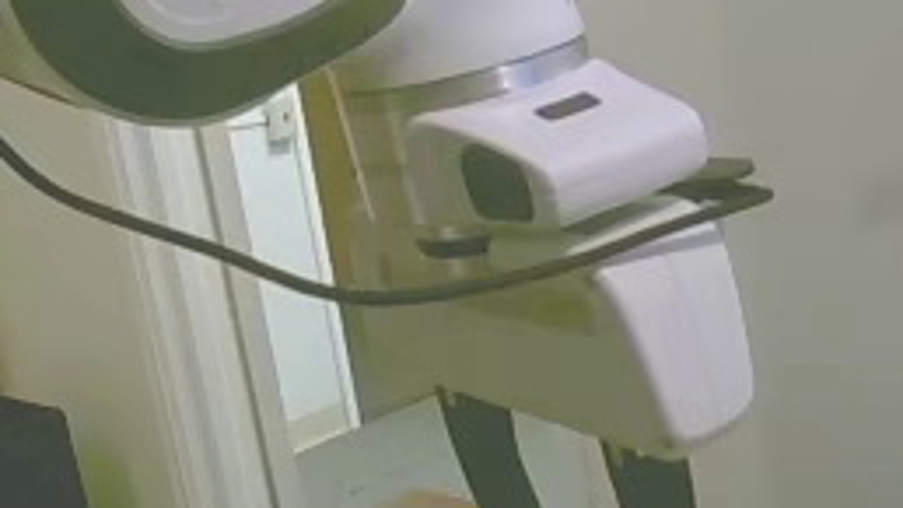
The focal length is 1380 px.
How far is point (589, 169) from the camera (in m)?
0.402
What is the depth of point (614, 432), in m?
0.444
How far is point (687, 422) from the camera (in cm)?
41.8
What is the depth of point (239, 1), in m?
0.376
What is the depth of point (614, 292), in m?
0.403
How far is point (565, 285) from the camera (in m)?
0.438
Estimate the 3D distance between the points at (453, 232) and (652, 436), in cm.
9.9
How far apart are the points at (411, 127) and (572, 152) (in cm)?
6.0
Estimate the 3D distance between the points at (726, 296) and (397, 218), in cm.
11.3
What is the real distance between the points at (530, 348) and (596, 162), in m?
0.087
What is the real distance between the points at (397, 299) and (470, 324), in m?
0.055
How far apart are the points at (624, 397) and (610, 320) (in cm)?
3.1
